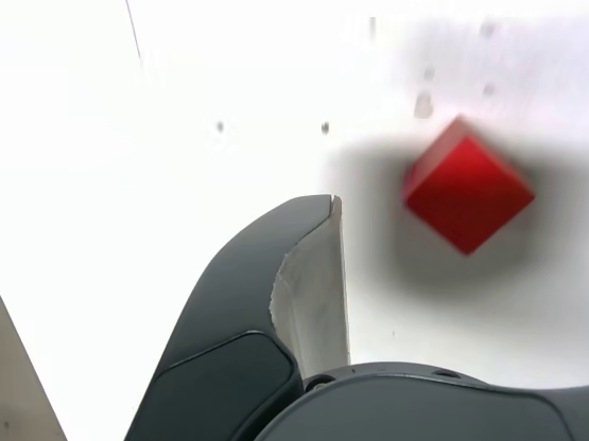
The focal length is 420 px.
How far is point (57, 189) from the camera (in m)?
0.26
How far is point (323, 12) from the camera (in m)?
0.19
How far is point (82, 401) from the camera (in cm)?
36.0
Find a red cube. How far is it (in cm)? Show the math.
Position in the image: (461, 189)
Opposite edges: (429, 224), (497, 155)
Size in the image = √((497 − 429)² + (224 − 155)²) = 97 px
Physical size ≈ 3.9 cm
Distance = focal length × physical size / size in the image = 420 × 3.9 / 97 = 16.9 cm
